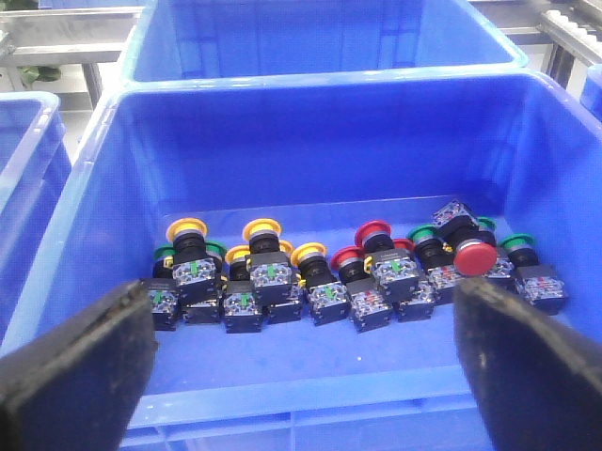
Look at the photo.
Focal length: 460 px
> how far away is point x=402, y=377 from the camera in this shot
22.8 cm from the camera.
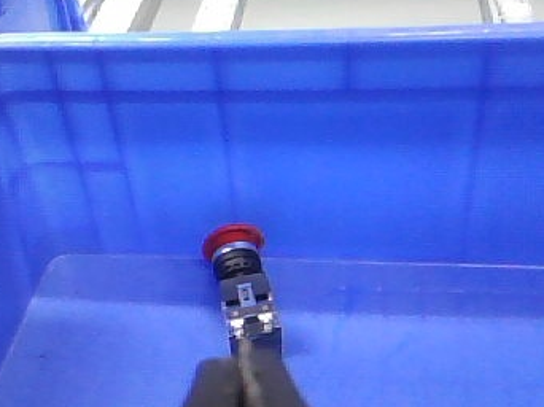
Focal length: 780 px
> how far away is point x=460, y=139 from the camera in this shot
43.5 cm from the camera.
